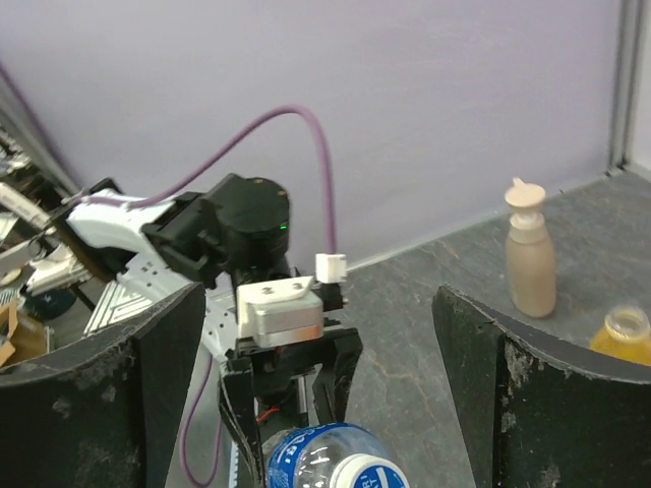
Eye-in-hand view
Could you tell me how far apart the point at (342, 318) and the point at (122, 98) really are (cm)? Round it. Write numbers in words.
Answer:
Fifty-four centimetres.
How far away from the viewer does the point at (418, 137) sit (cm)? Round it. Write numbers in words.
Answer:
Seventy-six centimetres.
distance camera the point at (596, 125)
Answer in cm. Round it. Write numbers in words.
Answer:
Seventy-eight centimetres.
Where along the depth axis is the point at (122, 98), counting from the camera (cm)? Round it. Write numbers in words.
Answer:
Sixty-seven centimetres.
